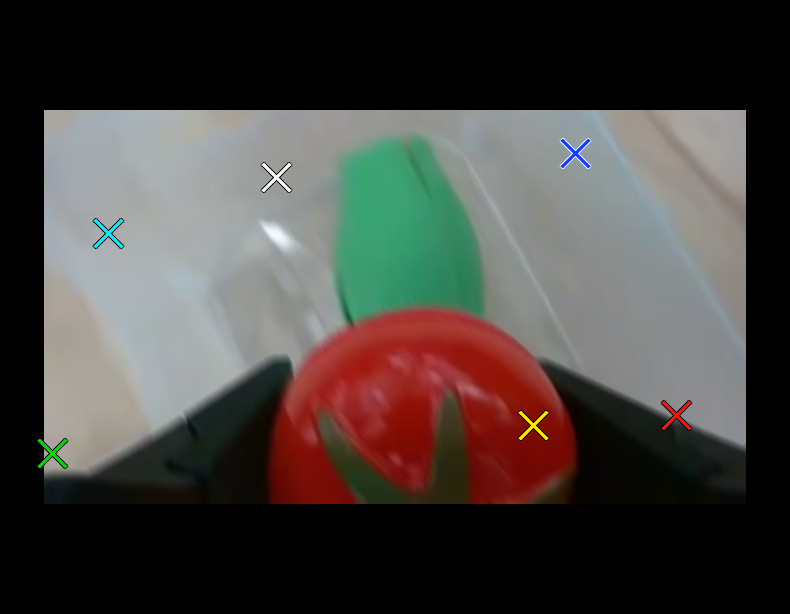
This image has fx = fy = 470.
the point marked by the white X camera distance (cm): 19.7
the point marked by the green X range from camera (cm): 19.2
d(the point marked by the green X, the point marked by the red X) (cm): 24.5
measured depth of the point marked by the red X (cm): 16.7
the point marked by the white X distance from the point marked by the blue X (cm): 12.0
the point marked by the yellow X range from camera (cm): 7.1
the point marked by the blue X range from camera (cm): 18.4
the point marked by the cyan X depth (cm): 20.3
